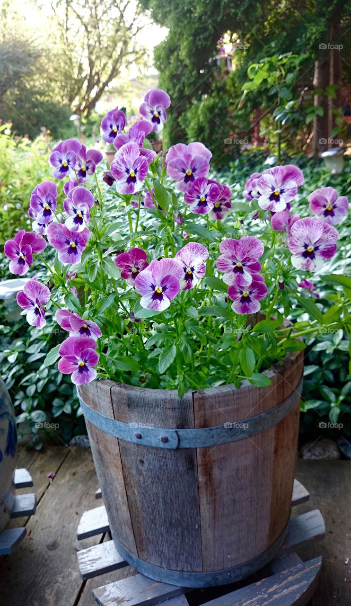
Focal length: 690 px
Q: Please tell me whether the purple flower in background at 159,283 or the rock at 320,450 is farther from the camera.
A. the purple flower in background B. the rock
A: B
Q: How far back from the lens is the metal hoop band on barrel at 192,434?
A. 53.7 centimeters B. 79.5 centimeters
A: B
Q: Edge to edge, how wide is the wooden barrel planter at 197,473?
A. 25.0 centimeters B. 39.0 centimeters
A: A
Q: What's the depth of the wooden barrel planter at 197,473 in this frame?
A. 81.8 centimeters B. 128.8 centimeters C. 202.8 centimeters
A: A
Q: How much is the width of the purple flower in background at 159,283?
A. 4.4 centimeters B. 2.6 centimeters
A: A
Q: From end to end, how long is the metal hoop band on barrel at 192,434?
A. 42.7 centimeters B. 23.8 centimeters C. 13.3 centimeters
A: B
